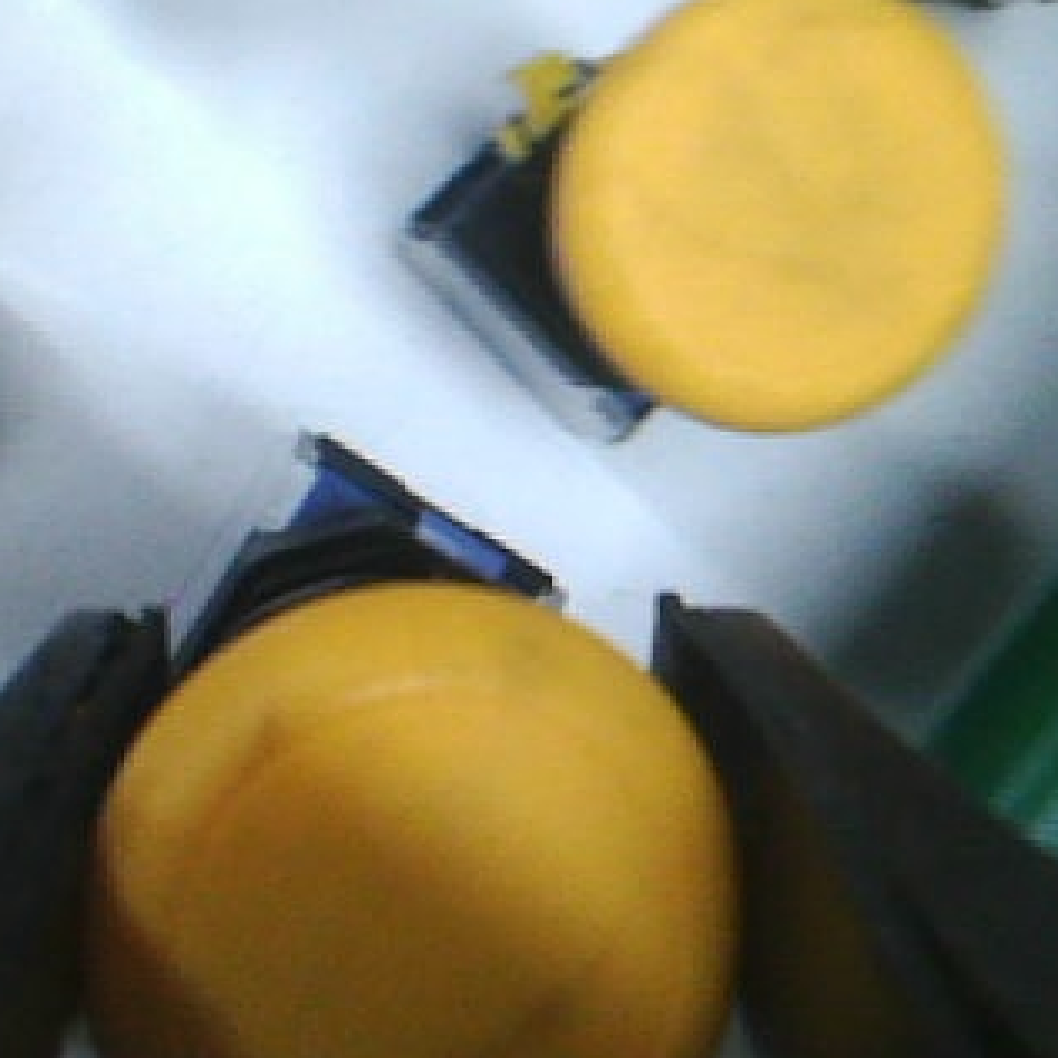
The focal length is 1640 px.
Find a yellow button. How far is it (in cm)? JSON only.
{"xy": [781, 169], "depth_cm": 13.3}
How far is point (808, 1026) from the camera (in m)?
0.091
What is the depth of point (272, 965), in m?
0.092
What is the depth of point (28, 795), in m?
0.092
